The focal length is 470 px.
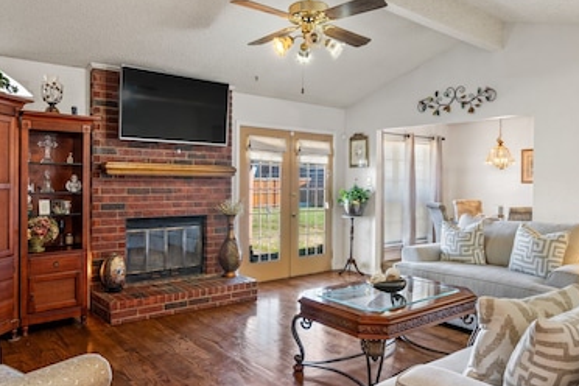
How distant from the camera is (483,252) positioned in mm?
4529

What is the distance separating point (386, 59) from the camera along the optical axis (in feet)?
17.6

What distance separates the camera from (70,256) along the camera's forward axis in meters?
4.09

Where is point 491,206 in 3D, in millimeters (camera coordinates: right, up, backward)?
(3284, -211, -7702)

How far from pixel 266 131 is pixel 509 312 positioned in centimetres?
449

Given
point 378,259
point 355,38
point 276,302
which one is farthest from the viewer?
point 378,259

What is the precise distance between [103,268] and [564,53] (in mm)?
4752

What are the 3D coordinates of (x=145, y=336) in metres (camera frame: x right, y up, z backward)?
(-1.16, -1.16, -3.80)

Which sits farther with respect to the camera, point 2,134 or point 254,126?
point 254,126

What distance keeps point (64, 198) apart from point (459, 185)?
621cm

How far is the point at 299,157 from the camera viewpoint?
6.20 m

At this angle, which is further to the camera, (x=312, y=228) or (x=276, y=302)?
(x=312, y=228)

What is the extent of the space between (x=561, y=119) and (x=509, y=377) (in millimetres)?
3736

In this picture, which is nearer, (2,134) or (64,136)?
(2,134)

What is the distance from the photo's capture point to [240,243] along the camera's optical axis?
571 centimetres

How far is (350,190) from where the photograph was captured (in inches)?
251

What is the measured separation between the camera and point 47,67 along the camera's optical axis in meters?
4.35

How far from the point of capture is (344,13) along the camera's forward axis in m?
2.87

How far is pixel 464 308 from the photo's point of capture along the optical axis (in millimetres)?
3226

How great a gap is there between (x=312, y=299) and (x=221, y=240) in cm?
251

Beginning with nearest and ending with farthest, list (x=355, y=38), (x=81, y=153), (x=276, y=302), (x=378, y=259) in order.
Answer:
1. (x=355, y=38)
2. (x=81, y=153)
3. (x=276, y=302)
4. (x=378, y=259)

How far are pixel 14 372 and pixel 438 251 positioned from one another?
3811 millimetres

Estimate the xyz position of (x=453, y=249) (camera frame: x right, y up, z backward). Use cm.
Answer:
(160, -55, -460)
